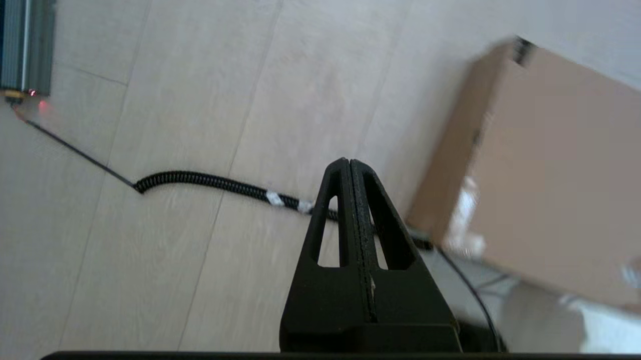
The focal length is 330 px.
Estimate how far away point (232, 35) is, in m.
0.539
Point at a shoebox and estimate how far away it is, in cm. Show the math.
Location: (556, 170)
Opposite edges: (516, 274), (600, 74)
Apparent span = sqrt((600 - 516)**2 + (274 - 74)**2) = 217 px
Real span ~ 29.8 cm
Distance = focal length * real span / apparent span = 330 * 29.8 / 217 = 45.3 cm
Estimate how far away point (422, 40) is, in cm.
52.3
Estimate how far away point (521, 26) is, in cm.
50.4
